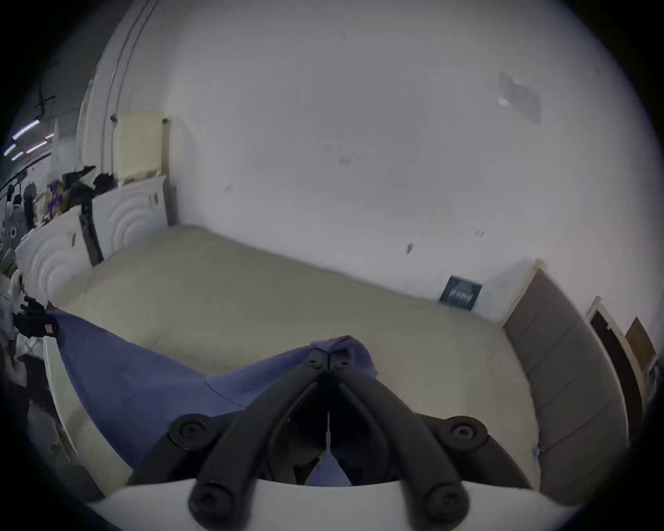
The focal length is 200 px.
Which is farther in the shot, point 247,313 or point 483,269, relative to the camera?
point 483,269

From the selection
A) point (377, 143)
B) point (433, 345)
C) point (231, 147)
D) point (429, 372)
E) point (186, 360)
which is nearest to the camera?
point (186, 360)

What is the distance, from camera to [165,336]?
1.358ft

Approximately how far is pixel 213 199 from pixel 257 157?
425 mm

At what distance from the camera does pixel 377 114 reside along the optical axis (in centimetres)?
58.7

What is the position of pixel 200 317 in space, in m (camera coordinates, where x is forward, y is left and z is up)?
(0.515, 0.412, -0.163)

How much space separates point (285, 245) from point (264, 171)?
0.378m

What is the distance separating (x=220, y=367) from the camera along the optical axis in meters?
0.397

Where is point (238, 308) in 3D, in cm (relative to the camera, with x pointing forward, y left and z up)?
(59.1, 30.8, -13.9)

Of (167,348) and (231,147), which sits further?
(231,147)

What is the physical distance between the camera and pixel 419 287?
32.58 inches

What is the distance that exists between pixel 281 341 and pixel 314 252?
0.496 meters

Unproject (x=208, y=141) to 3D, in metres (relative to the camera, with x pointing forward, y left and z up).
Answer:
(0.855, 0.728, 0.730)

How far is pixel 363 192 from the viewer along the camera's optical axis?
2.431ft

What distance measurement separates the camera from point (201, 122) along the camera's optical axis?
80.8cm

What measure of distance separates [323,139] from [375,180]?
27.4cm

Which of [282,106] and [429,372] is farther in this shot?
[282,106]

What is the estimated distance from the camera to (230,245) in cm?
96.6

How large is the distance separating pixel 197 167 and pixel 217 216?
1.193 feet

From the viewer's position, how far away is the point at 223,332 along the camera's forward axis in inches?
19.45

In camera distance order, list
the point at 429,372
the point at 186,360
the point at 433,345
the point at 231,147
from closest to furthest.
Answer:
the point at 186,360
the point at 429,372
the point at 433,345
the point at 231,147

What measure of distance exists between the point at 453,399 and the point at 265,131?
48.29 inches

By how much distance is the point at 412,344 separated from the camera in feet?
1.842
